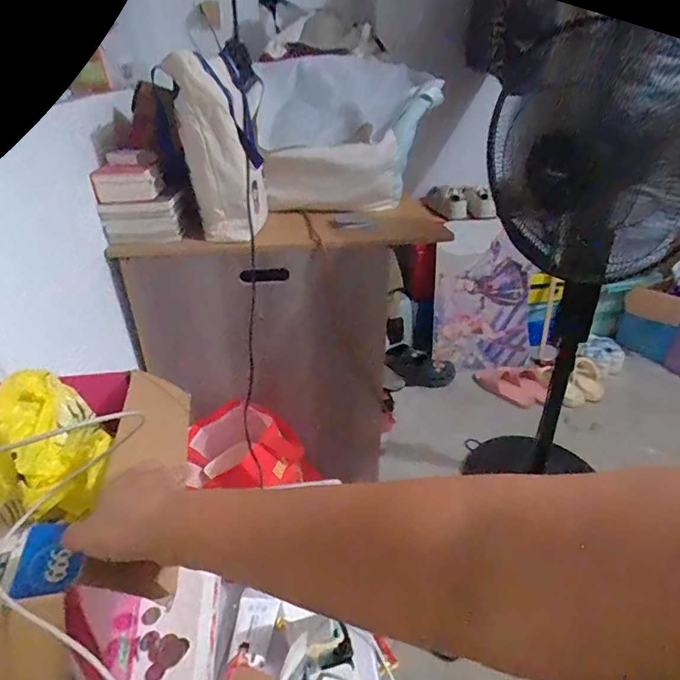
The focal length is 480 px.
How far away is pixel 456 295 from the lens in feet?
5.806

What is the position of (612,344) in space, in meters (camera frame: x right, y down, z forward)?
(1.065, 0.017, 1.865)

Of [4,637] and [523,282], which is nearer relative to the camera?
[4,637]

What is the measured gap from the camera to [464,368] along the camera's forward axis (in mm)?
1828

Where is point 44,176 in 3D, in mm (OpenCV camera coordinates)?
(-556, -308, 899)

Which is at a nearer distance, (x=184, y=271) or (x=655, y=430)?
(x=184, y=271)

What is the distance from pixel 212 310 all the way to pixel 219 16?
118.7 centimetres

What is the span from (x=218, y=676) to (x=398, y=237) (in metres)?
0.957

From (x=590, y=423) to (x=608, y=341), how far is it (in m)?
0.484

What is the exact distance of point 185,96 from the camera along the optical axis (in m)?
0.877

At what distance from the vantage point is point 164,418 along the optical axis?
1.791 ft

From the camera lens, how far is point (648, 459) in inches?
59.16

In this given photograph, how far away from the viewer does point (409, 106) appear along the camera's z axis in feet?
4.109

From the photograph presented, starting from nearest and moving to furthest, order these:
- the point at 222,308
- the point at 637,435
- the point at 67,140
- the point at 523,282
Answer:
the point at 67,140 < the point at 222,308 < the point at 637,435 < the point at 523,282

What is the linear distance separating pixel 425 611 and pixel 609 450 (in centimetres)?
153.7

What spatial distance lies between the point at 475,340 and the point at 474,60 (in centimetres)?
93.0

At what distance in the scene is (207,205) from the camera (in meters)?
0.996

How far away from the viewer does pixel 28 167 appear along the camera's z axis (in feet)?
2.901

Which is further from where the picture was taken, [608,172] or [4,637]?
[608,172]

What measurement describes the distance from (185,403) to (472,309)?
54.94 inches

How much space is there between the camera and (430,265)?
177.5cm

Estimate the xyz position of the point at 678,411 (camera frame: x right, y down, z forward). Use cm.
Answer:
(113.1, 23.8, 159.6)

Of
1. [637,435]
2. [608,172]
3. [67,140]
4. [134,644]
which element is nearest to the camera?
[134,644]
